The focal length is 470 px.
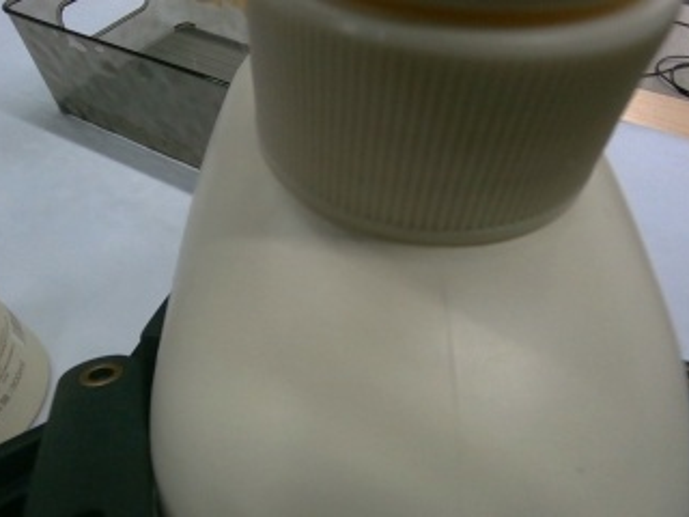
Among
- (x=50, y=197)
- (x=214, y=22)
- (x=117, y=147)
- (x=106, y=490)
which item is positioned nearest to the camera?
(x=106, y=490)

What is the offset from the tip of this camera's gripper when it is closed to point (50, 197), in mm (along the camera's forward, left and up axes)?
(175, 190, 45)

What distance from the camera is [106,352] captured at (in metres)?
0.23

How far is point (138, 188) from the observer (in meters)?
0.29

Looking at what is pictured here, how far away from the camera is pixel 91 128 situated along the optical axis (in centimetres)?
32.8

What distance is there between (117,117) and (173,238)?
102mm

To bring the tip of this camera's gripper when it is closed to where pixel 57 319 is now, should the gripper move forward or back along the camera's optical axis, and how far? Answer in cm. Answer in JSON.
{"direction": "forward", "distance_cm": 12.3}

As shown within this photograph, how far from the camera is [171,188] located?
0.970 feet

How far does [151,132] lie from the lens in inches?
11.79

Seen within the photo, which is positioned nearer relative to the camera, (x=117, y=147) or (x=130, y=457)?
(x=130, y=457)

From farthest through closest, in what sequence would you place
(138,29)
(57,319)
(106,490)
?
(138,29), (57,319), (106,490)

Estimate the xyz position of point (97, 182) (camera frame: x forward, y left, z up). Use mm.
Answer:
(297, 161, 50)

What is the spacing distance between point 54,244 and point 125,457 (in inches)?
9.89

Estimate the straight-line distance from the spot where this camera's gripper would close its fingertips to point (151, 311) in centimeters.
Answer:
16.8

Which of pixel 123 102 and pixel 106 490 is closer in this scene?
pixel 106 490

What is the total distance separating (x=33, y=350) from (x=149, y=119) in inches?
6.11

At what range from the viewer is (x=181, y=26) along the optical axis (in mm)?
403

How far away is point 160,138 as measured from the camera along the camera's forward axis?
0.986 ft

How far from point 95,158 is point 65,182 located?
27mm

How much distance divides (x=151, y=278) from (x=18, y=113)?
20.1cm

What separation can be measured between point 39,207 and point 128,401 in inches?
10.58

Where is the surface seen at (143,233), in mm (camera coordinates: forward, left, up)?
(272, 119, 15)

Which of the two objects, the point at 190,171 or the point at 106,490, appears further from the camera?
the point at 190,171

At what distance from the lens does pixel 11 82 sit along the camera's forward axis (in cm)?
35.9

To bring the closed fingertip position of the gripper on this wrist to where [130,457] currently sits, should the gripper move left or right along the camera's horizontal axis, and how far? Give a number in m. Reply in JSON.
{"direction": "left", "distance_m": 0.032}

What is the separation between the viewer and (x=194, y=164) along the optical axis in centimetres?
30.4

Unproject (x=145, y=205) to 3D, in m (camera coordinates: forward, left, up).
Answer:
(0.286, 0.124, 0.033)
